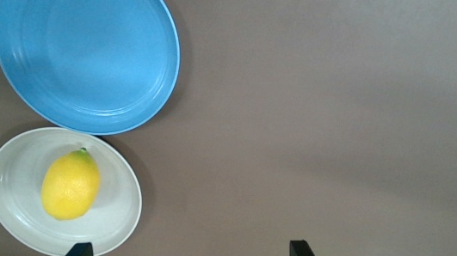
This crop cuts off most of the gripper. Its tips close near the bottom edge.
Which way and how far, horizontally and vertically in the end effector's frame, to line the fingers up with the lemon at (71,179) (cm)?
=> You'd move 15.5 centimetres left and 3.0 centimetres down.
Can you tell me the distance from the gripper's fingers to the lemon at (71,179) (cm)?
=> Distance is 27.5 centimetres.
